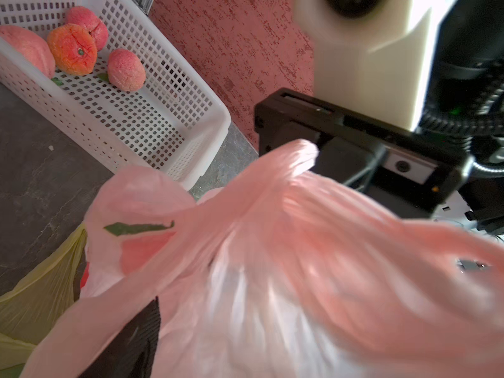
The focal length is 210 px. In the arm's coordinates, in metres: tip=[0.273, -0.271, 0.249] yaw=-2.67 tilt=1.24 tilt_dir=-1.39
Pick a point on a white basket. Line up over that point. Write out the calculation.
White basket: pixel (161, 128)
Spot straight below the gripper: (96, 341)
Error right in the picture: about -0.003 m
Error up in the picture: about 0.344 m
Picture right, in the arm's axes = (cos(yaw), sin(yaw)) = (cos(-2.67), sin(-2.67)) = (-0.891, -0.454)
Picture up, in the arm's axes = (-sin(yaw), cos(yaw)) = (0.454, -0.891)
Move = error right * picture right + error up * picture up = -0.003 * (-0.891, -0.454) + 0.344 * (0.454, -0.891) = (0.159, -0.305) m
New position = tip + move = (0.273, -0.271) + (0.159, -0.305) = (0.432, -0.576) m
Length of the move = sqrt(0.159^2 + (-0.305)^2) = 0.344 m
Lined up already (within 0.02 m)? 0.344 >= 0.02, so no
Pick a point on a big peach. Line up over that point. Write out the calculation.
Big peach: pixel (26, 42)
Spot straight below the gripper: (96, 341)
Error right in the picture: about -0.196 m
Error up in the picture: about 0.274 m
Picture right, in the arm's axes = (cos(yaw), sin(yaw)) = (cos(-2.67), sin(-2.67)) = (-0.891, -0.454)
Picture up, in the arm's axes = (-sin(yaw), cos(yaw)) = (0.454, -0.891)
Move = error right * picture right + error up * picture up = -0.196 * (-0.891, -0.454) + 0.274 * (0.454, -0.891) = (0.299, -0.155) m
New position = tip + move = (0.273, -0.271) + (0.299, -0.155) = (0.572, -0.426) m
Length of the move = sqrt(0.299^2 + (-0.155)^2) = 0.337 m
Lined up already (within 0.02 m)? 0.337 >= 0.02, so no
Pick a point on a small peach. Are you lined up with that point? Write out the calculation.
Small peach: pixel (70, 41)
Spot straight below the gripper: (96, 341)
Error right in the picture: about -0.173 m
Error up in the picture: about 0.336 m
Picture right, in the arm's axes = (cos(yaw), sin(yaw)) = (cos(-2.67), sin(-2.67)) = (-0.891, -0.454)
Picture up, in the arm's axes = (-sin(yaw), cos(yaw)) = (0.454, -0.891)
Move = error right * picture right + error up * picture up = -0.173 * (-0.891, -0.454) + 0.336 * (0.454, -0.891) = (0.307, -0.221) m
New position = tip + move = (0.273, -0.271) + (0.307, -0.221) = (0.580, -0.492) m
Length of the move = sqrt(0.307^2 + (-0.221)^2) = 0.378 m
Lined up (within 0.02 m)? 0.378 >= 0.02, so no
